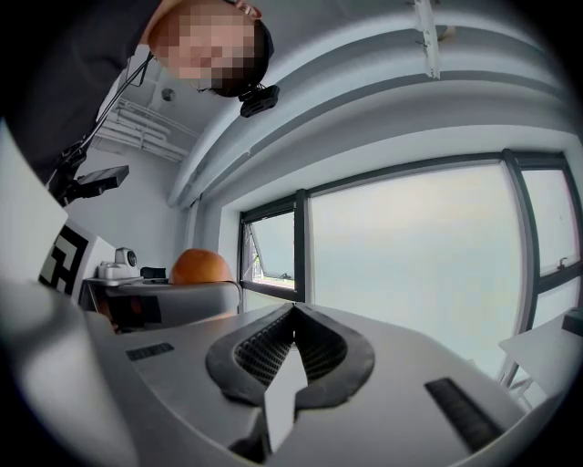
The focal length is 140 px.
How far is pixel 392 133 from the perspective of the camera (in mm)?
512

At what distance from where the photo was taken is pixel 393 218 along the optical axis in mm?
779

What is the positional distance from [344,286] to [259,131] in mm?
1170

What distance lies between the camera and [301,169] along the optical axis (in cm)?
83.4

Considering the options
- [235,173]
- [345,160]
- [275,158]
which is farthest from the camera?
[235,173]

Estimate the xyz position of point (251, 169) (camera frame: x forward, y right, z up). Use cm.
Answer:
(116.5, -38.7, 58.5)

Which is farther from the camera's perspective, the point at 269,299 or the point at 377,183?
the point at 269,299

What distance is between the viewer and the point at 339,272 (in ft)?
3.13

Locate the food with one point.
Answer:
(200, 269)

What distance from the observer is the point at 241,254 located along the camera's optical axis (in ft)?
5.11

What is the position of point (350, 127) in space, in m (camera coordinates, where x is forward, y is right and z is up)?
(0.647, 0.321, 0.610)

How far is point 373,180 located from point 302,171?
19.51 inches

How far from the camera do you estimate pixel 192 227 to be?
5.463ft

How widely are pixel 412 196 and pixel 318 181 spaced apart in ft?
2.14

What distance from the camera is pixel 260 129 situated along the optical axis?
0.70 m

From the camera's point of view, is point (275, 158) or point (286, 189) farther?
point (286, 189)

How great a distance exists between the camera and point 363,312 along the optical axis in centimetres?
81.3

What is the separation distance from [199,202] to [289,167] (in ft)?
5.16
